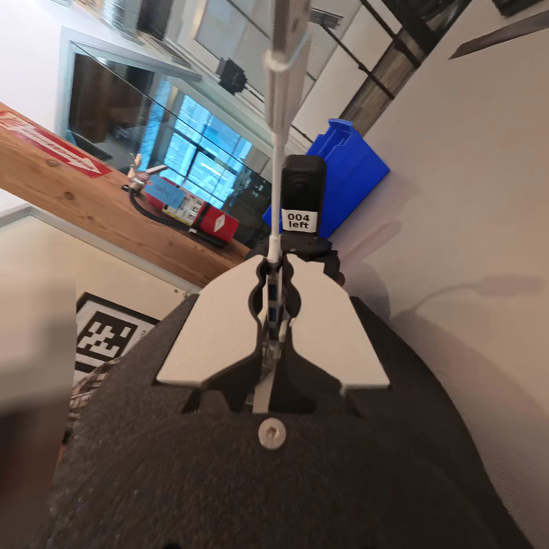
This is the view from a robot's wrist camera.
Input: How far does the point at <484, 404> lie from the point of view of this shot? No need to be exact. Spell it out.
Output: fourteen centimetres
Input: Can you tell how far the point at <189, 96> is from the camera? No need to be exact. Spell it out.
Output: three hundred eighty-three centimetres
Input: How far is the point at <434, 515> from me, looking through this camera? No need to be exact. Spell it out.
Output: four centimetres
